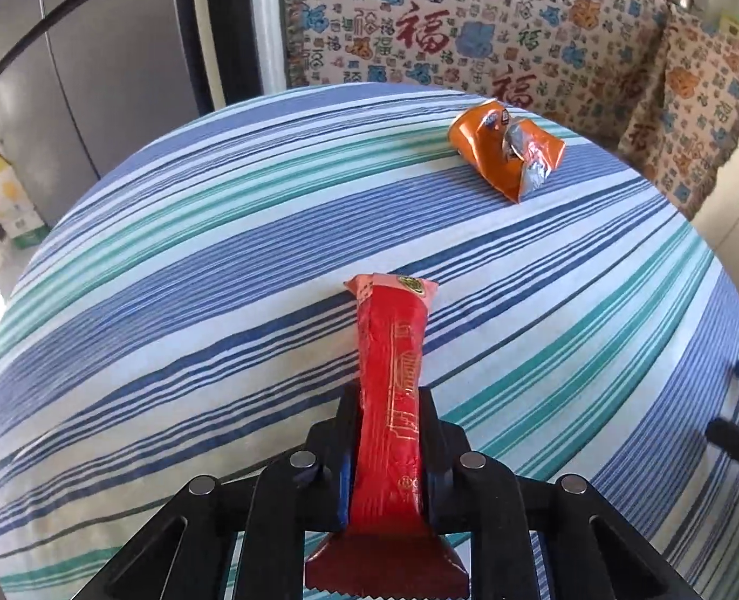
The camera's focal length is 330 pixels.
| depth to the surface at (442,142) | 23.0 cm |
| closer one (the surface at (417,366), the surface at (344,345)) | The surface at (417,366) |
| the surface at (520,52) distance from lens | 54.8 cm |
| depth reading for the surface at (154,496) | 9.0 cm |
| the surface at (348,463) or the surface at (595,325) in front | The surface at (348,463) |
| the surface at (348,463)–the surface at (520,52) distance | 84.3 cm |
| the surface at (595,325) distance from the surface at (442,142) | 17.1 cm |
